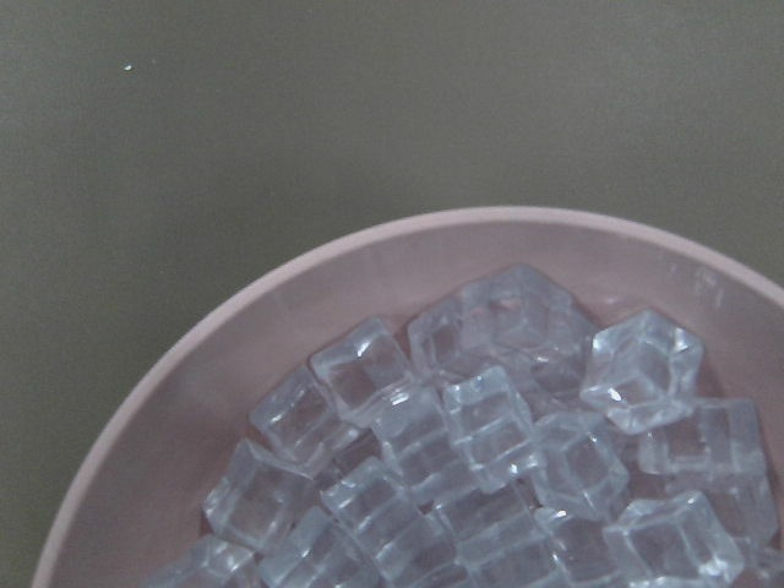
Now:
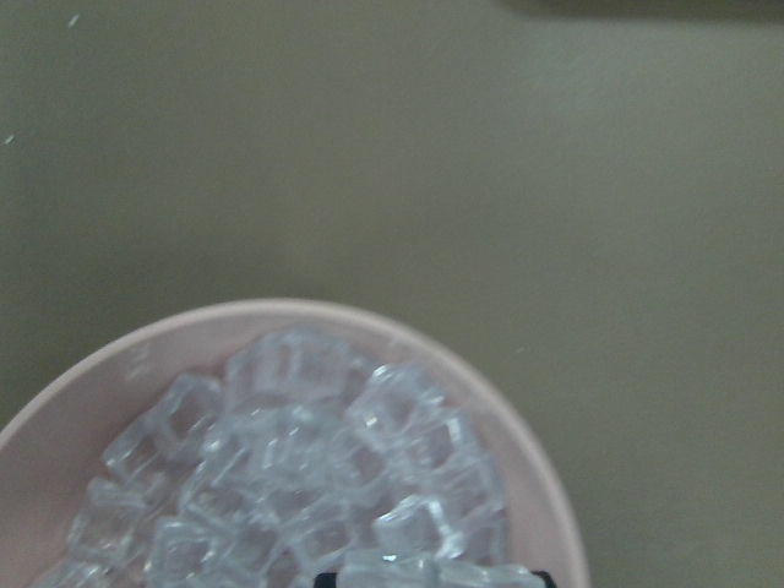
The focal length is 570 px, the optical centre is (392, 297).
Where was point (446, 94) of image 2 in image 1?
[656, 17]
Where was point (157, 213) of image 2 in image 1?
[306, 142]
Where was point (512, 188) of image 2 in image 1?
[738, 131]
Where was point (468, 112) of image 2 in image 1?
[683, 38]
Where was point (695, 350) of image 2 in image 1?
out of view
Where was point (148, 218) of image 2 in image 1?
[296, 147]
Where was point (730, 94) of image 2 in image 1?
out of view
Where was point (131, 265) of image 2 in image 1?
[273, 201]
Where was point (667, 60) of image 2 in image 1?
out of view
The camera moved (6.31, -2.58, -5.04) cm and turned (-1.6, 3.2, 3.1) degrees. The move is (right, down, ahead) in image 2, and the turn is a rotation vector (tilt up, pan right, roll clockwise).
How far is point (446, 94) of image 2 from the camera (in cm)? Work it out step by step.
Same point in image 1: (656, 17)
Lens distortion: small
Without the rotation = (656, 17) rotated by (1.6, -3.2, -3.1) degrees = (606, -9)
Parallax in x = 606 - 446 = 160 px
Pixels from centre = 606 - 392 = 214 px
Depth = (focal length * move right - pixels from centre * move ahead) / parallax = (570 * 6.31 - 214 * (-5.04)) / 160 = (3596.7 - (-1078.56)) / 160 = 4675.26 / 160 = 29.2 cm
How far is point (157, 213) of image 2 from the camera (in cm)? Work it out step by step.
Same point in image 1: (306, 142)
Lens distortion: small
Without the rotation = (306, 142) rotated by (1.6, -3.2, -3.1) degrees = (263, 129)
Parallax in x = 263 - 157 = 106 px
Pixels from centre = 263 - 392 = -129 px
Depth = (focal length * move right - pixels from centre * move ahead) / parallax = (570 * 6.31 - (-129) * (-5.04)) / 106 = (3596.7 - 650.16) / 106 = 2946.54 / 106 = 27.8 cm
